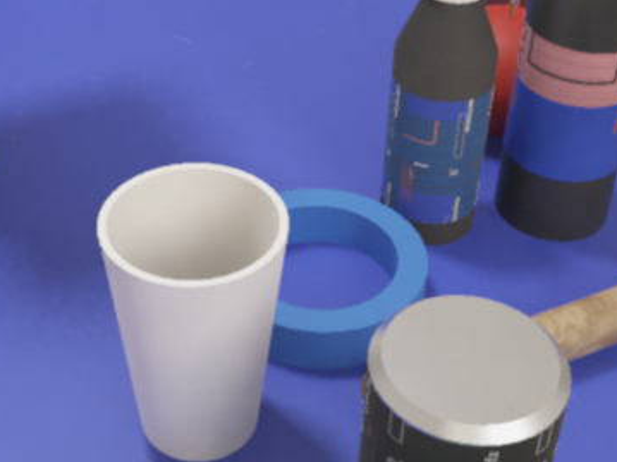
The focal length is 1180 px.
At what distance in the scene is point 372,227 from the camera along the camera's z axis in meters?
0.601

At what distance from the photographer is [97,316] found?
1.879 feet

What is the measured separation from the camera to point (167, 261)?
50.4cm

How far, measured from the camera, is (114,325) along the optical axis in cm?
56.9

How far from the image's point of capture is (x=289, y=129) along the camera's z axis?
27.45 inches

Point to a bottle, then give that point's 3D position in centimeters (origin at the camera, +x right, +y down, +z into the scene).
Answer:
(588, 26), at (12.8, -9.4, 54.6)

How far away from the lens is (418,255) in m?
0.580
